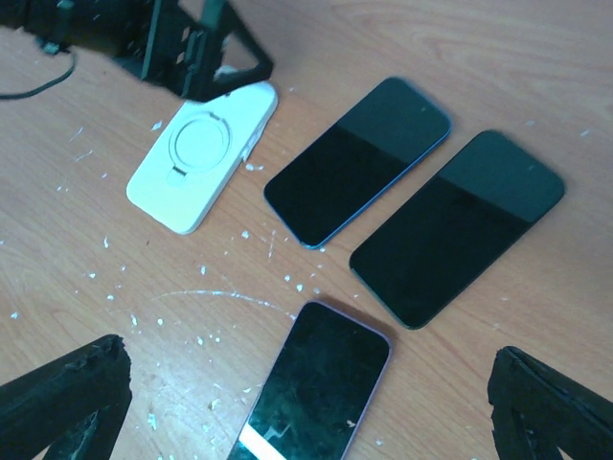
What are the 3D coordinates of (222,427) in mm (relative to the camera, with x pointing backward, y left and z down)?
(-276, 62, 148)

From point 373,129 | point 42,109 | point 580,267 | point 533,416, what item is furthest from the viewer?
point 42,109

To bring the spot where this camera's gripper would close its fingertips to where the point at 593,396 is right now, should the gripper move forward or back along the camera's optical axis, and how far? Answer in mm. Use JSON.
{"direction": "back", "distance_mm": 26}

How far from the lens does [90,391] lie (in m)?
0.078

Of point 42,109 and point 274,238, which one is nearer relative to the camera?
point 274,238

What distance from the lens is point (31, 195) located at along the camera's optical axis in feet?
1.259

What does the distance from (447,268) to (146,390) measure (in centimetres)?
25.2

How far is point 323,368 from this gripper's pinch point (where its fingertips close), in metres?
0.177

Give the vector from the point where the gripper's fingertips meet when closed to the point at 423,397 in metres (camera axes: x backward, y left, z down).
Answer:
(-0.152, -0.077, 0.080)

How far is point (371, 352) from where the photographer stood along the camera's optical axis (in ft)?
0.834

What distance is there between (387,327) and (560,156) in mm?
172

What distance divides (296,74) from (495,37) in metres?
0.166

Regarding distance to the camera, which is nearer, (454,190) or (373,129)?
(454,190)

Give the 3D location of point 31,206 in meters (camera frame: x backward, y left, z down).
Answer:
(-0.380, 0.282, -0.022)

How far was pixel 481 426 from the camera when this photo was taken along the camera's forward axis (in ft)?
0.772

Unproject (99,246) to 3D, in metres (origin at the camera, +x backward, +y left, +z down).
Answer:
(-0.346, 0.192, 0.017)

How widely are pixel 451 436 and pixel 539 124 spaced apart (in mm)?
227

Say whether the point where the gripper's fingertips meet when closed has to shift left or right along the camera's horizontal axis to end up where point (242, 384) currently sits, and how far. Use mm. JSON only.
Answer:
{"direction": "left", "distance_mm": 49}

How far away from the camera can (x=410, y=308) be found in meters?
0.257

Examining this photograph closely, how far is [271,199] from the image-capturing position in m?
0.305

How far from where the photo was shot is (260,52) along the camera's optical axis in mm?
277

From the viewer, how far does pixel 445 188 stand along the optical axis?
0.888ft

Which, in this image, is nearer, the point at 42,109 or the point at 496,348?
the point at 496,348

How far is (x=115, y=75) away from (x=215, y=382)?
33.0cm

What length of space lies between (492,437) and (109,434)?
0.769 feet

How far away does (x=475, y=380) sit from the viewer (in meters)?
0.242

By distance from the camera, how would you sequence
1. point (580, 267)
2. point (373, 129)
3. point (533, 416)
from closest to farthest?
point (533, 416)
point (580, 267)
point (373, 129)
